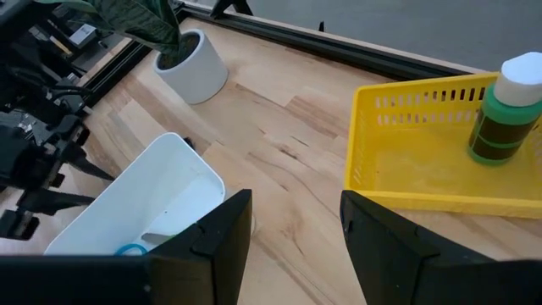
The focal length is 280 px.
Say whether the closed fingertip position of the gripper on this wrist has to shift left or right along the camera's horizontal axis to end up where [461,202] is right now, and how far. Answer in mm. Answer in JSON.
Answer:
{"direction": "right", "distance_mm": 123}

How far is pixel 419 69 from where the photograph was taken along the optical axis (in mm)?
302

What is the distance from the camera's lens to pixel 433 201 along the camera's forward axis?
201mm

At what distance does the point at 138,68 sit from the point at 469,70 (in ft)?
2.021

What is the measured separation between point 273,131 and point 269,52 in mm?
166

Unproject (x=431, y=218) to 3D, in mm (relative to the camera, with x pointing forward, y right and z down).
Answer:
(239, 140, 56)

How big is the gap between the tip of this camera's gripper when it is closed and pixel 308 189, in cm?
19.3

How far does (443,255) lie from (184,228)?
1.038 ft

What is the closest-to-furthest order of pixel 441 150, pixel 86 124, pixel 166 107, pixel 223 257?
1. pixel 223 257
2. pixel 441 150
3. pixel 166 107
4. pixel 86 124

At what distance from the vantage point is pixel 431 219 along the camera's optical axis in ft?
0.781

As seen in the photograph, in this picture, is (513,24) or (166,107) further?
(513,24)

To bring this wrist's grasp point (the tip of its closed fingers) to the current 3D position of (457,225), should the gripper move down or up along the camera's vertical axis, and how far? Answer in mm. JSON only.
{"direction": "down", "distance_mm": 41}

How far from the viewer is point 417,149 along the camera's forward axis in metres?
0.272

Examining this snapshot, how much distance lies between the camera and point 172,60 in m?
0.416

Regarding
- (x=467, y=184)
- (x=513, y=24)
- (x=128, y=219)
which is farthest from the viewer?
(x=513, y=24)

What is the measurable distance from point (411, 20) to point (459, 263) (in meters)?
1.815

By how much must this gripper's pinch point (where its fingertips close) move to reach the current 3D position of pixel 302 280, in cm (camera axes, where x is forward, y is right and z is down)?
(14.5, 1.9, 9.8)

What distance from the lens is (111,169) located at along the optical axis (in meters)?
0.460

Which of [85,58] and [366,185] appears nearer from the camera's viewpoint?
[366,185]

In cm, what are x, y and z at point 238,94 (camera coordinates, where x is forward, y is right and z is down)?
(42.9, -5.1, -9.4)

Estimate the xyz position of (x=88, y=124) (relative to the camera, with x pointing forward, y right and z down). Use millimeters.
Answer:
(576, -386, -64)

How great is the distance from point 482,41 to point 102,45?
358.5 centimetres

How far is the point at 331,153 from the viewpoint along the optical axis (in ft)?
1.018

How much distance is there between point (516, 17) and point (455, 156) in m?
1.543

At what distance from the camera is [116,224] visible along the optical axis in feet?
1.069

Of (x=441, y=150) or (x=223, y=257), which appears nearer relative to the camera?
(x=223, y=257)

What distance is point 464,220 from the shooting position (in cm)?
22.8
